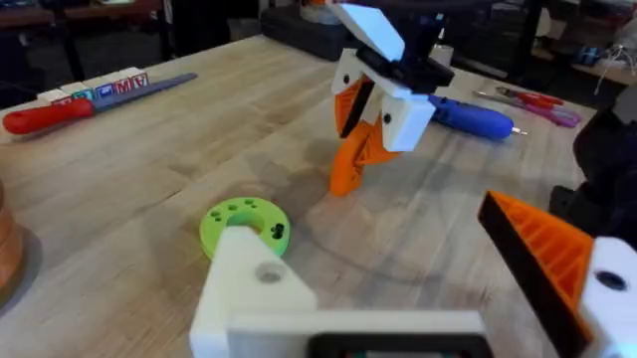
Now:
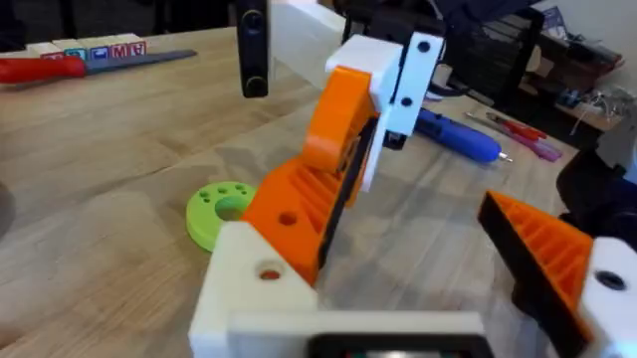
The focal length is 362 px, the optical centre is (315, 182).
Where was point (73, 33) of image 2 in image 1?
[80, 75]
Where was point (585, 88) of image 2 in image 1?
[604, 43]
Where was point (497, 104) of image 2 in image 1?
[510, 75]
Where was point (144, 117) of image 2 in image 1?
[153, 146]
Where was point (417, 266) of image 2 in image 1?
[436, 255]
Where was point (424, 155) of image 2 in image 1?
[434, 140]
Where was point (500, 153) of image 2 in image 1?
[513, 128]
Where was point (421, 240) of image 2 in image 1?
[438, 228]
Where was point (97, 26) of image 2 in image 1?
[107, 62]
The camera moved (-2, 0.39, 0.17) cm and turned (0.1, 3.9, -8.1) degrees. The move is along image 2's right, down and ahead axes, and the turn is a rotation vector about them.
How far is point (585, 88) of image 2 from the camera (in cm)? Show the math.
Same point in image 1: (604, 43)
Lens distortion: small
Without the rotation = (604, 43) rotated by (-0.1, -3.9, 8.1) degrees = (581, 89)
Disparity in x = 581 - 585 = -4 px, too small to triangulate
Depth: about 173.4 cm
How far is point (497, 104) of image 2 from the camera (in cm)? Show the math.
Same point in image 1: (510, 75)
Lens distortion: small
Without the rotation = (510, 75) rotated by (-0.1, -3.9, 8.1) degrees = (492, 105)
Disparity in x = 492 - 497 = -5 px, too small to triangulate
Depth: about 165.8 cm
